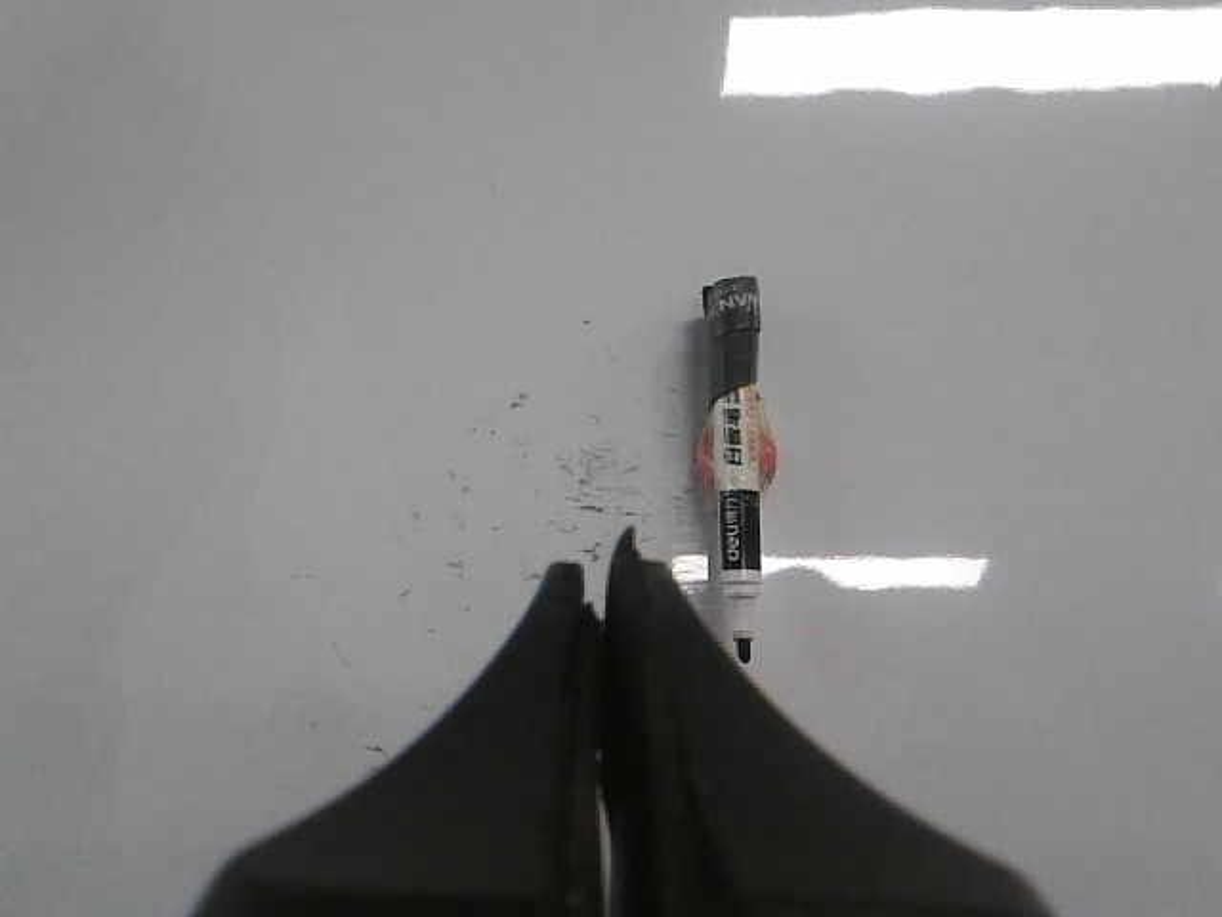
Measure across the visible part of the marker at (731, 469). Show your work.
Physical size ≈ 2.8 cm
Edge pixels: (697, 469), (774, 469)
Apparent size = 774 - 697 = 77 px
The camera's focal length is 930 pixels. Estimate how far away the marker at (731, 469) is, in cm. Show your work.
Distance from the camera = focal length · physical size / apparent size = 930 · 2.8 / 77 = 33.8 cm
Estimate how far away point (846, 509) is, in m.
0.36
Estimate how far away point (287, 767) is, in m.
0.33
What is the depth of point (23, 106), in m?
0.40
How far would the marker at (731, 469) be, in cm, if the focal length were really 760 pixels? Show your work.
Distance from the camera = focal length · physical size / apparent size = 760 · 2.8 / 77 = 27.6 cm
